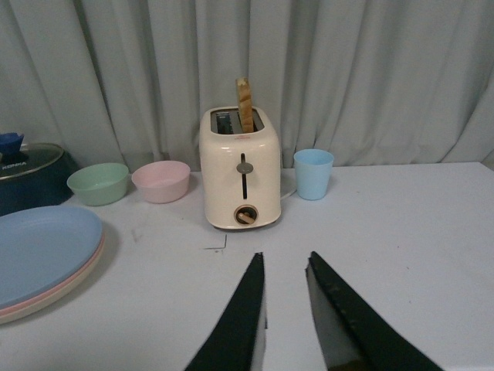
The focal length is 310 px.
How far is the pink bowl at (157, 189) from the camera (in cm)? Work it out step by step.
Actual size ≈ 11.4 cm
Opposite edges: (133, 182), (188, 182)
Apparent size = 188 - 133 = 55 px
Distance = focal length * actual size / apparent size = 310 * 11.4 / 55 = 64.3 cm
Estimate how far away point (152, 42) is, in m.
0.577
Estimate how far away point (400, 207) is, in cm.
59.2
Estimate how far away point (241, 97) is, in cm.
50.9
